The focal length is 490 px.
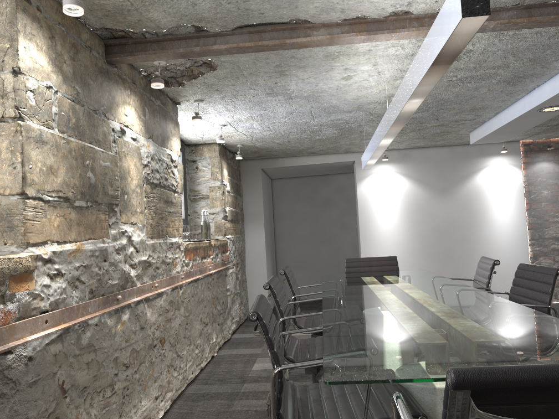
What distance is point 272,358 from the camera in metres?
1.67

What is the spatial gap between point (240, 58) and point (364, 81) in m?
1.03

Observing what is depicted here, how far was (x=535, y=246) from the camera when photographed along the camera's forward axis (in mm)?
6231

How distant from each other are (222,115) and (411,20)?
7.06 ft

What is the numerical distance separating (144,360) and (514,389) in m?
2.33

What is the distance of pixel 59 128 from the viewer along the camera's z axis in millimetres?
2056

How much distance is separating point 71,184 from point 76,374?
0.80 meters

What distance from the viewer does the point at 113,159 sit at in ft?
8.41

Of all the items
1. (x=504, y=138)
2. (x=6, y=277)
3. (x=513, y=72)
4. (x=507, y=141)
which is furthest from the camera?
(x=507, y=141)

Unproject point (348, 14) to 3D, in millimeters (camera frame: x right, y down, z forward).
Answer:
(337, -957, 2410)

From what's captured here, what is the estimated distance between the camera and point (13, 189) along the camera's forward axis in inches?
69.5

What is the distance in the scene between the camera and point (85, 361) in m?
2.14

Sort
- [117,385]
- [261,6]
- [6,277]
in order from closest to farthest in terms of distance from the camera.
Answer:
[6,277], [261,6], [117,385]

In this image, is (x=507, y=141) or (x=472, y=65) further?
(x=507, y=141)

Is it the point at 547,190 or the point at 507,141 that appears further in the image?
the point at 507,141

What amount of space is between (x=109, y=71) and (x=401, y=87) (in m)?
1.51

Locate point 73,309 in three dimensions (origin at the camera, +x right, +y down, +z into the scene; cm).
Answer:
(-84, 41, 201)

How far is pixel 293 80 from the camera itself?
11.2 ft

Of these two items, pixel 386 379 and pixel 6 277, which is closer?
pixel 386 379

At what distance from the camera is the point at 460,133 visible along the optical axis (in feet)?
18.7

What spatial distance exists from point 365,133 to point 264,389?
121 inches

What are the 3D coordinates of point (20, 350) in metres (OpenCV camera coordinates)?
(-0.89, 0.49, 1.69)

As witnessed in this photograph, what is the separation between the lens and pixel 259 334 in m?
1.74
